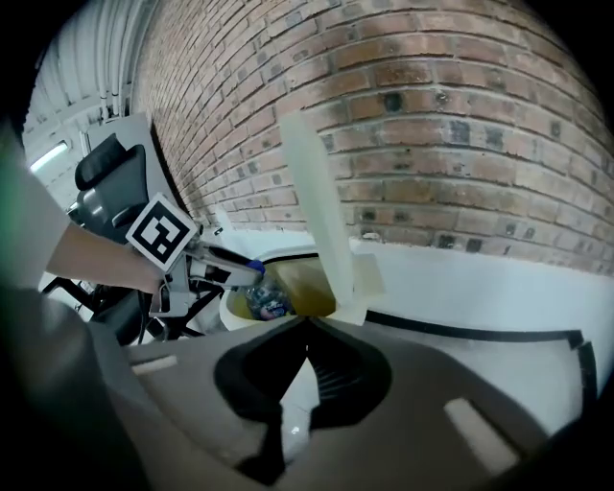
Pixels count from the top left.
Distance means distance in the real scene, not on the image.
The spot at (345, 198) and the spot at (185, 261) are 35.2 centimetres apart.
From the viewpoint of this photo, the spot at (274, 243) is 61.6 centimetres away.
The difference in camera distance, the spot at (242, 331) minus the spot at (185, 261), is -7.3 centimetres.
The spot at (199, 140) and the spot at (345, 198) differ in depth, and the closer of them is the spot at (345, 198).
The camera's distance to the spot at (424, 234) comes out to 29.7 centimetres.
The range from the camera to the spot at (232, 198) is 60.2 centimetres.
